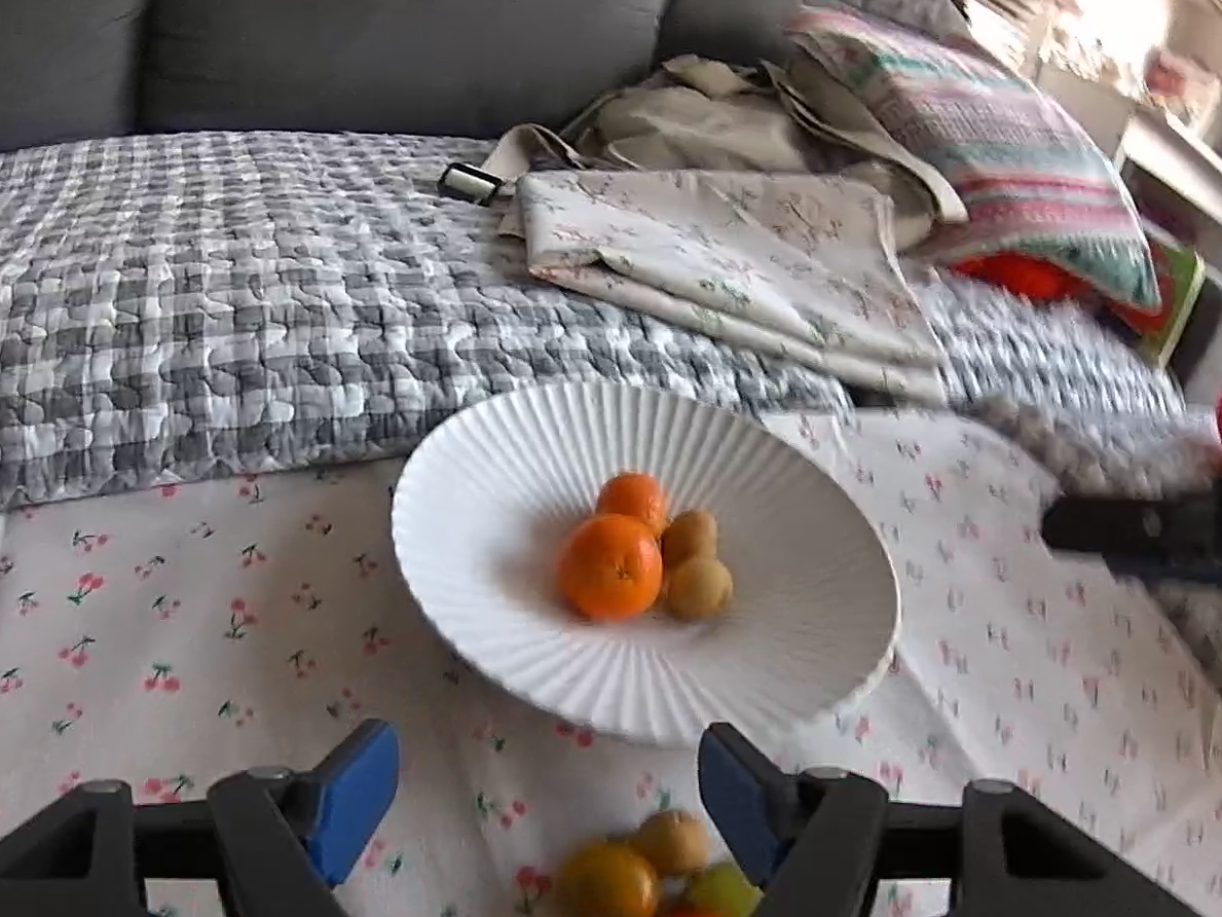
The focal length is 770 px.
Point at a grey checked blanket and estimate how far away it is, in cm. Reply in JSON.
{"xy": [156, 308], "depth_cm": 34.2}
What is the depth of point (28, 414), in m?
0.303
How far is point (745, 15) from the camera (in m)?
0.760
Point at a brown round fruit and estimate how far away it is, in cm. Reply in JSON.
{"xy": [699, 586], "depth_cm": 31.8}
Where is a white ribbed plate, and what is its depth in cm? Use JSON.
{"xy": [487, 503], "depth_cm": 33.5}
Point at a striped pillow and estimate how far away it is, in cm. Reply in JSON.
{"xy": [1041, 192], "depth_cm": 54.9}
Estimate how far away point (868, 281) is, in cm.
53.0
